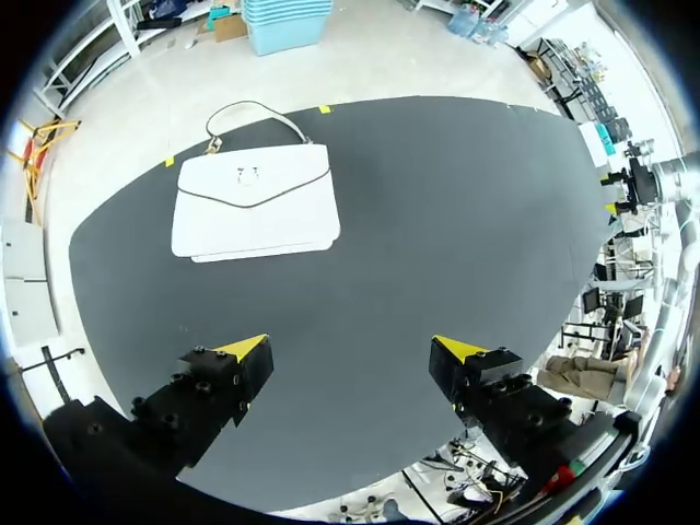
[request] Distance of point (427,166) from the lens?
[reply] About 367 mm
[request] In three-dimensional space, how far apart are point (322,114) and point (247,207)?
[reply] About 219 mm
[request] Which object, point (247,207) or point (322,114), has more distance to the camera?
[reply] Point (322,114)
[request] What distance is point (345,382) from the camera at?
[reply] About 312 mm
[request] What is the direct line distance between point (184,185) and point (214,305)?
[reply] About 166 mm
